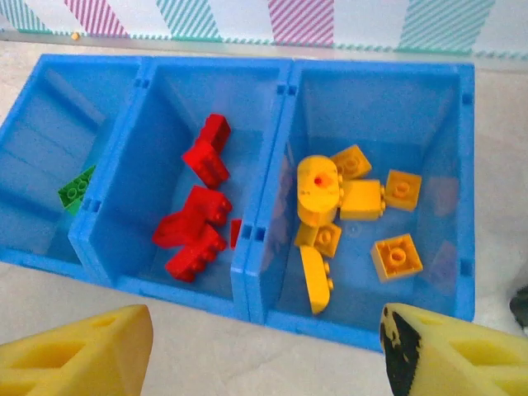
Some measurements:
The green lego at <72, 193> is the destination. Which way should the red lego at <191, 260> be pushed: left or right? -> left
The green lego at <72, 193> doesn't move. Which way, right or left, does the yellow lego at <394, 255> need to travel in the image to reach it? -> left
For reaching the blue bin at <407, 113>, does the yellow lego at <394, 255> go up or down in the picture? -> up
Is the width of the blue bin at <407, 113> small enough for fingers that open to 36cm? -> yes
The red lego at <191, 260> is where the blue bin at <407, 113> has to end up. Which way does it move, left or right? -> left
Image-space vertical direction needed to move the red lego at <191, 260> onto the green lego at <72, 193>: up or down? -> up
